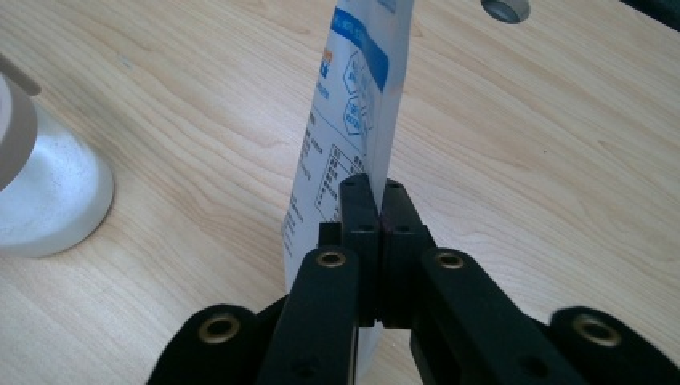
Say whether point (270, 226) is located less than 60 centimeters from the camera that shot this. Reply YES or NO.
YES
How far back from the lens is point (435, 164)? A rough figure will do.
Roughly 27 centimeters.
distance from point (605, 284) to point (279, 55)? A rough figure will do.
It's about 30 centimeters.
